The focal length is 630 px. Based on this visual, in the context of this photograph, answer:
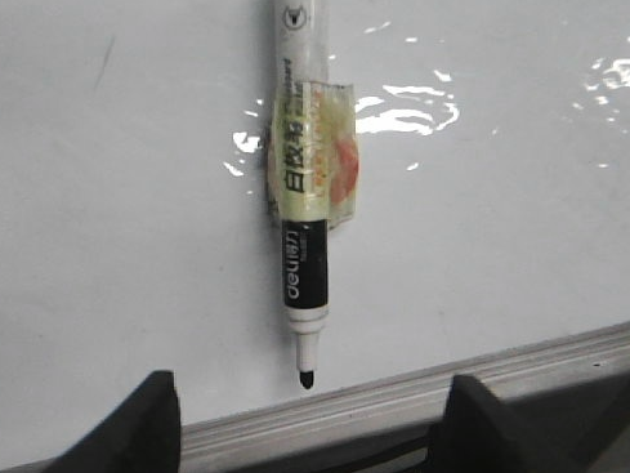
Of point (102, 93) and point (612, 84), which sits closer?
point (102, 93)

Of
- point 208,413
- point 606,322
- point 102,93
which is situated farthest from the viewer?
point 606,322

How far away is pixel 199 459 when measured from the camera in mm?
228

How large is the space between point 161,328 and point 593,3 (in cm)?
18.5

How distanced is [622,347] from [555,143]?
0.282ft

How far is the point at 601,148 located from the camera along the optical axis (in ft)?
0.764

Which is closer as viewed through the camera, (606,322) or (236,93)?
(236,93)

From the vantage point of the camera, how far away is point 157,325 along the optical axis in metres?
0.216

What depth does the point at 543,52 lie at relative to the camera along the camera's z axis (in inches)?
8.70

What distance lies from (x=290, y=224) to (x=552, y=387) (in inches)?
5.03

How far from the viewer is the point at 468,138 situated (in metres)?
0.222

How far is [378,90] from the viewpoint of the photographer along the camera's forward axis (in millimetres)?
213

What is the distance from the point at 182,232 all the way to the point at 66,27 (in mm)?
71

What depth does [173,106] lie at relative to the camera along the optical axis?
202mm

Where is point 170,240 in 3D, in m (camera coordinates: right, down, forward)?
(-0.048, 0.001, 0.211)

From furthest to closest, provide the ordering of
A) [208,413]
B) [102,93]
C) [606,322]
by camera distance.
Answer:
[606,322] > [208,413] > [102,93]

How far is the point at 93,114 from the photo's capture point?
198mm

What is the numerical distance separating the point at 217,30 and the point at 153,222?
64 mm

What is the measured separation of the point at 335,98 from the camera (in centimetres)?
19.2

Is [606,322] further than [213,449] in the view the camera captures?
Yes

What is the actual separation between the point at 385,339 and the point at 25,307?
124 millimetres

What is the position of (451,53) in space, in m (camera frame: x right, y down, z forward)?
(0.046, -0.062, 0.215)

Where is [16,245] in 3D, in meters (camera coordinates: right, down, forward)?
(-0.095, 0.003, 0.202)
